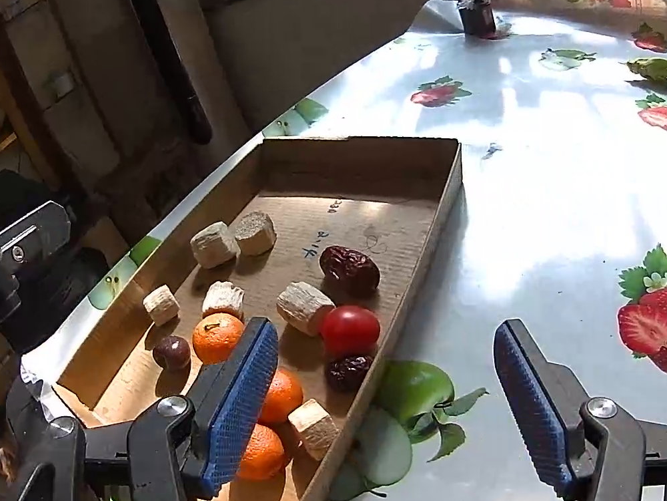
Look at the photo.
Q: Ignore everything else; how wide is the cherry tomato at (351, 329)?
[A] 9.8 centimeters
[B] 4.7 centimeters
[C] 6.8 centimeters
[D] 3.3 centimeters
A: D
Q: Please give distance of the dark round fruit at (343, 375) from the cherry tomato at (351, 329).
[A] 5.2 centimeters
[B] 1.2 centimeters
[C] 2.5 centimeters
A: C
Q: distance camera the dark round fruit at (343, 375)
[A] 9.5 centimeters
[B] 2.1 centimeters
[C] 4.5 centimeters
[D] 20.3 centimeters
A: D
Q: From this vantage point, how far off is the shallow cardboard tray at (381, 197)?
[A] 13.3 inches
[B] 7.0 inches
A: A
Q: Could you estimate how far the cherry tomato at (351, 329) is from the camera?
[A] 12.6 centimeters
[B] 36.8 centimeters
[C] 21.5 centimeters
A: C
